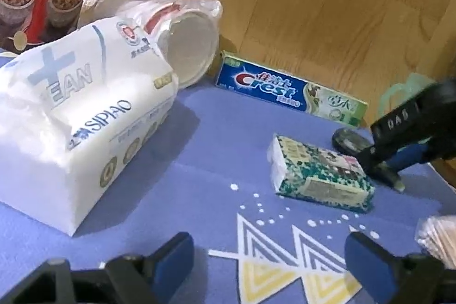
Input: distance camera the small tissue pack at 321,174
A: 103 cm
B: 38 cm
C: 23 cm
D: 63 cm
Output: C
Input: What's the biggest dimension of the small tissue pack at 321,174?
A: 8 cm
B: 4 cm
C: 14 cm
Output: A
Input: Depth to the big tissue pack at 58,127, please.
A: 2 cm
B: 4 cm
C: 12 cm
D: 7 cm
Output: C
